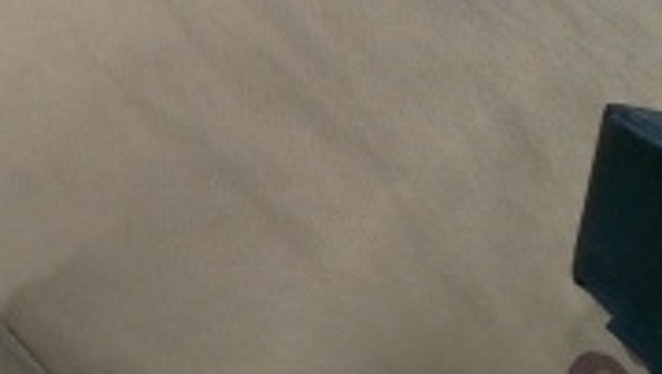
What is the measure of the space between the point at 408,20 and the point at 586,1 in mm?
33

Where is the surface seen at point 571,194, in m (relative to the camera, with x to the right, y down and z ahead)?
(0.037, 0.001, 0.138)

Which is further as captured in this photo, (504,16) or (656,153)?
(504,16)

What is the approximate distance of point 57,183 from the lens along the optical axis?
12.8 cm

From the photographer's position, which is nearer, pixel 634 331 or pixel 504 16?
pixel 634 331

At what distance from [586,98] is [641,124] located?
0.165 ft

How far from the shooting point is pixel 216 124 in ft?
0.446

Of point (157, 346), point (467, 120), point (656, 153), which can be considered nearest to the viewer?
point (656, 153)

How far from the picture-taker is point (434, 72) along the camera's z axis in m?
0.144

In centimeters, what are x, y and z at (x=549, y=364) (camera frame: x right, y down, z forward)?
(3.0, 2.5, 12.5)

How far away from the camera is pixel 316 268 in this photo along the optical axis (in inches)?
5.01

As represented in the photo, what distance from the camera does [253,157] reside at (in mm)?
134

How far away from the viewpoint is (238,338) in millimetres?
122

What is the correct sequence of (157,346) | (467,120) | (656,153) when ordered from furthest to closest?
(467,120), (157,346), (656,153)

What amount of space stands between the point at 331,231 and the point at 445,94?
0.032 metres

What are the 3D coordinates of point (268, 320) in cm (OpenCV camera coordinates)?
(-1.0, 2.0, 12.3)

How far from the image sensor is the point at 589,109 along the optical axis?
0.476 feet

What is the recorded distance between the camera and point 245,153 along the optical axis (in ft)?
0.440

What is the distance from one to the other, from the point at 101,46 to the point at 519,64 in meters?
0.073

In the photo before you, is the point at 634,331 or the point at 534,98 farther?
the point at 534,98

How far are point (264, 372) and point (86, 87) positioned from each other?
5.7 cm

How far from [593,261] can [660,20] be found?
71 millimetres

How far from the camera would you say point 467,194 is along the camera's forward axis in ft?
0.443
